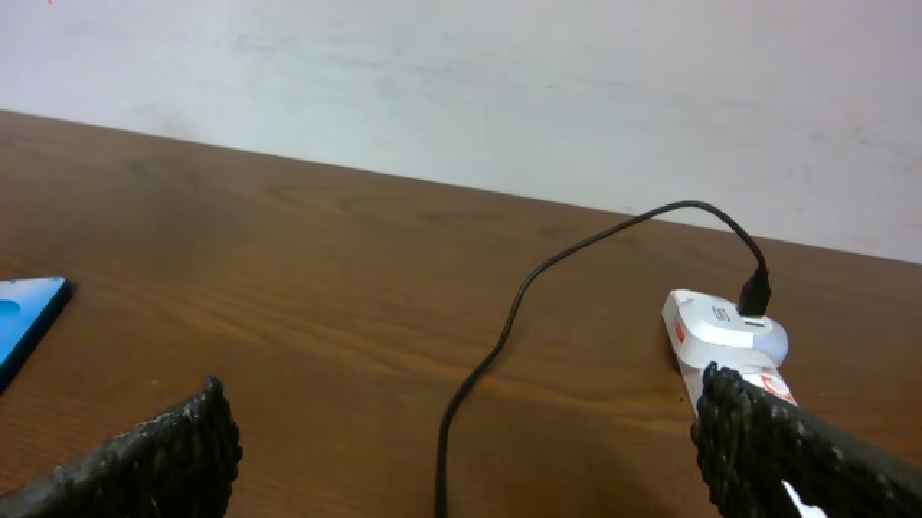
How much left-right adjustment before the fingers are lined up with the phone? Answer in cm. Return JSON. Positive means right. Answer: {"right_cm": -32}
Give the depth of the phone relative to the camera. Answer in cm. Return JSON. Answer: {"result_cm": 35}
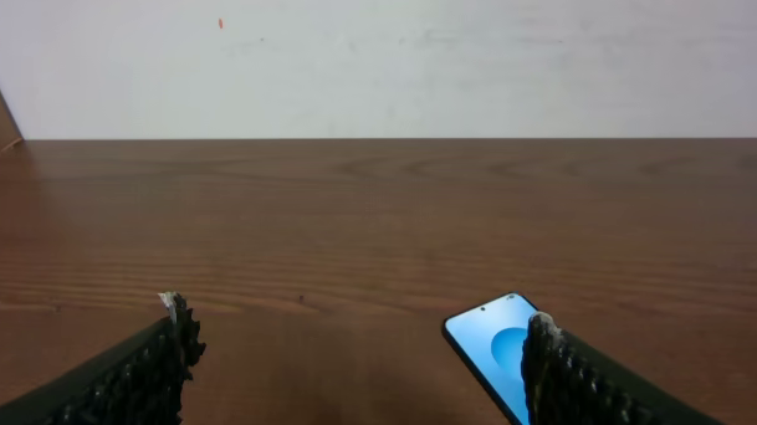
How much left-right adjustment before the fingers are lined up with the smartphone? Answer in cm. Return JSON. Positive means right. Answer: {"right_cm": 9}
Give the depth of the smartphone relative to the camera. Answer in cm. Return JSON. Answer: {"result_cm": 29}
